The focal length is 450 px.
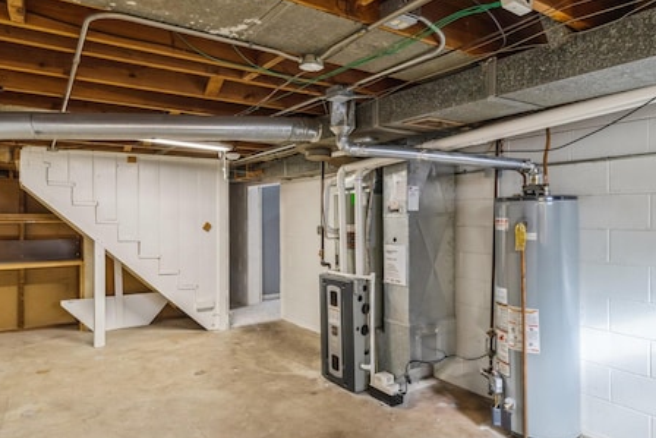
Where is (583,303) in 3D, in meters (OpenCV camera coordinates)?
(1.56, 0.52, 2.83)

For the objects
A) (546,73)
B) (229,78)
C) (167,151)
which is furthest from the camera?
(167,151)

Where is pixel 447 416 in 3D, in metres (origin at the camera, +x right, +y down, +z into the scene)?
(0.80, 1.34, 3.05)

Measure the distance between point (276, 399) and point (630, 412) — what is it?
223cm

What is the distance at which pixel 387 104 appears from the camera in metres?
2.87

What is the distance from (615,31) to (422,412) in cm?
249

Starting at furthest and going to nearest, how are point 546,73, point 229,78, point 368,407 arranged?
point 368,407
point 229,78
point 546,73

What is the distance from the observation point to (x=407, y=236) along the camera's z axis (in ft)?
10.8

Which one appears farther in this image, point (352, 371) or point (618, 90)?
point (352, 371)

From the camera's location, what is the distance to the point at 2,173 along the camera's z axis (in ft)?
17.2

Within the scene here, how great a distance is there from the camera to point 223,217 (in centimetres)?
545

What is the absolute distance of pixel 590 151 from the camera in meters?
2.77

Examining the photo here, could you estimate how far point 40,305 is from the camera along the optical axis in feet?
17.9

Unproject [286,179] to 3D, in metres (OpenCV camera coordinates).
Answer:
(-0.53, -0.49, 5.60)

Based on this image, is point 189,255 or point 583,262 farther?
point 189,255

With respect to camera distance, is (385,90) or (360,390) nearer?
(385,90)

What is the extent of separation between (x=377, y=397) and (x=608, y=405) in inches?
56.9

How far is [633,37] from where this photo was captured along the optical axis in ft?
5.97

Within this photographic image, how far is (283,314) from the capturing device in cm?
590

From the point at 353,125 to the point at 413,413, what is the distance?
6.58ft

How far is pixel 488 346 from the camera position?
3082 mm

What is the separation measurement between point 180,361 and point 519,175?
334 centimetres

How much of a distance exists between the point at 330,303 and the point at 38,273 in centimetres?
408
